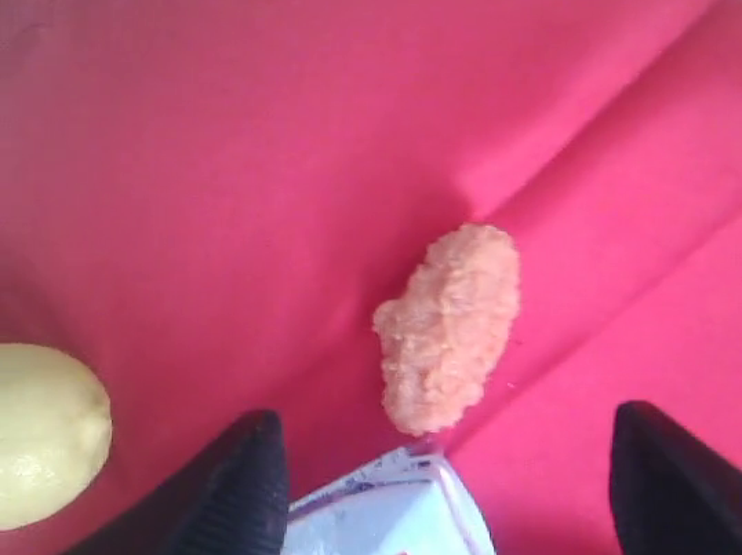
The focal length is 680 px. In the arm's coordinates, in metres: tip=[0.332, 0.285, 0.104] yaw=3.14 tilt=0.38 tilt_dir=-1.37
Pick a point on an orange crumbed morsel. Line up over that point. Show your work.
Orange crumbed morsel: at (450, 329)
Spot straight below the gripper: (461, 376)
Error right in the image ≈ -0.003 m
Error up in the image ≈ 0.015 m
Image right, in the arm's axes = (cos(yaw), sin(yaw)) = (cos(3.14), sin(3.14)) = (-1.000, 0.002)
Image up, in the arm's axes = (-sin(yaw), cos(yaw)) = (-0.002, -1.000)
Move = error right · image right + error up · image up = -0.003 · (-1.000, 0.002) + 0.015 · (-0.002, -1.000) = (0.003, -0.015) m
New position = tip + move = (0.332, 0.285) + (0.003, -0.015) = (0.335, 0.270) m
Length of the move = √(0.003² + (-0.015)²) = 0.015 m
Lined up already (within 0.02 m)? 0.015 < 0.02, so yes
